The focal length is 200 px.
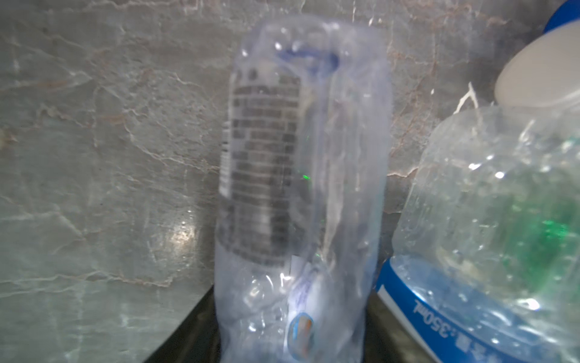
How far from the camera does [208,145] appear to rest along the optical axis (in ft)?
0.297

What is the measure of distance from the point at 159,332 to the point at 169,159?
8.0 cm

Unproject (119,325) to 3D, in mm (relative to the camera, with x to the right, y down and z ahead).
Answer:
(-80, 67, 95)

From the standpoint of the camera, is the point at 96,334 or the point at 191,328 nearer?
the point at 191,328

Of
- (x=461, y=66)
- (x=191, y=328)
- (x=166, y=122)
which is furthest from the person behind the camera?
(x=461, y=66)

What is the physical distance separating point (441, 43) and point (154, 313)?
19.2 cm

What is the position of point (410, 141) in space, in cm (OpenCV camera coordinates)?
(6.6, -1.6, 11.1)

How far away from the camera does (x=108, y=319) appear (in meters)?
0.094

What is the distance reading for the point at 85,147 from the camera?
0.081 m

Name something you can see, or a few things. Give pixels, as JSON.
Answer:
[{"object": "blue-labelled bottle", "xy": [470, 283]}, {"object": "squashed clear bottle", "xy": [298, 172]}]

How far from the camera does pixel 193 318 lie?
6.8 centimetres

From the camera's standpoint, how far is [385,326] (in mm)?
62

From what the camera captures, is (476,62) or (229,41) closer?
(229,41)

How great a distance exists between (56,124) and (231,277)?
8.7cm

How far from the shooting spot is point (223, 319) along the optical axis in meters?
0.075

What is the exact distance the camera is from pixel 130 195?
87 mm

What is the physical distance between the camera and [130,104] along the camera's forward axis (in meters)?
0.082
